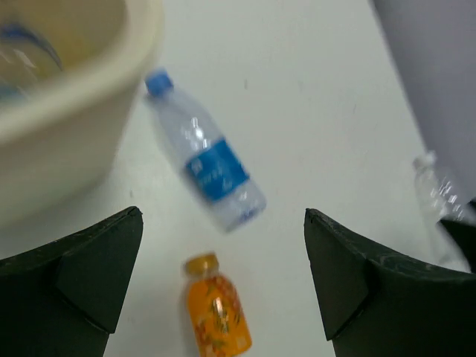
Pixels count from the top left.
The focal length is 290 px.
(1) To back off from the blue cap at pixel (159, 83), should the gripper head right or left in the camera's view?
A) left
B) right
Solution: B)
(2) If the blue cap at pixel (159, 83) were knocked straight sideways toward the farther of the photo's left and right edges, which edge would it head for, left or right?
A) right
B) left
Solution: A)
